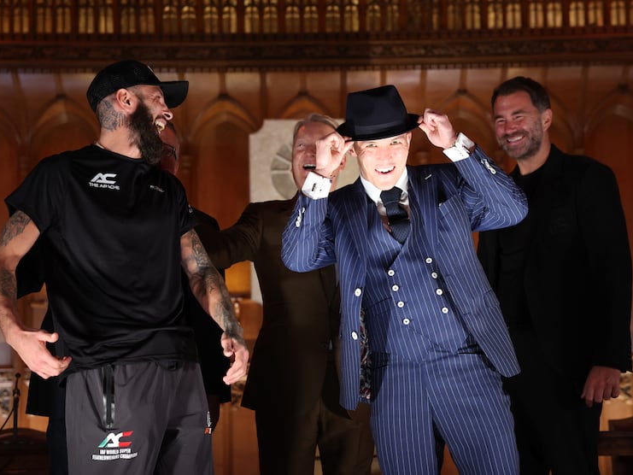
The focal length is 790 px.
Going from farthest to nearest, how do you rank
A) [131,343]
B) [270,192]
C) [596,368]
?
[270,192] > [596,368] > [131,343]

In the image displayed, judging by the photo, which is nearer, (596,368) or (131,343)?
(131,343)

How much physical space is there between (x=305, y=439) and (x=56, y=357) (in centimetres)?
131

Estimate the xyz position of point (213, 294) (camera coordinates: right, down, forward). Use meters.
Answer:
(-0.32, 0.18, 2.50)

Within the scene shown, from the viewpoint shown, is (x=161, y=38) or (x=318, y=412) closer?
(x=318, y=412)

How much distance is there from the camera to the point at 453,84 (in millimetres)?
6636

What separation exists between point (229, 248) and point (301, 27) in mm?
3796

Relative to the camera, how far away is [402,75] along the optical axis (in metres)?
6.63

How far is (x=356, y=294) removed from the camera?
7.95ft

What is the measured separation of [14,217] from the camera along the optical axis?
2297 mm

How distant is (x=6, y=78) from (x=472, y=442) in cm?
551

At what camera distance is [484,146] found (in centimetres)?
675

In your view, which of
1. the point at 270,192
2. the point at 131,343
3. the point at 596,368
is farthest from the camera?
the point at 270,192

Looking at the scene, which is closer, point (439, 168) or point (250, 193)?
point (439, 168)

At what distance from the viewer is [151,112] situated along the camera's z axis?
8.24ft

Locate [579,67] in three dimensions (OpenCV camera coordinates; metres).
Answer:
(2.18, -1.41, 6.53)

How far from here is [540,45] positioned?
647cm

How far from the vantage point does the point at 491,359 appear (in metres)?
2.34

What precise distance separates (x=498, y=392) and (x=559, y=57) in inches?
187

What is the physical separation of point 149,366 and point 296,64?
15.3 ft

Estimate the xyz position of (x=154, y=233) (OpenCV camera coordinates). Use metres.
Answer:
(-0.48, -0.01, 2.37)

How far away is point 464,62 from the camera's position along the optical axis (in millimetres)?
6553

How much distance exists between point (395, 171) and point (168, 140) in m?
1.31
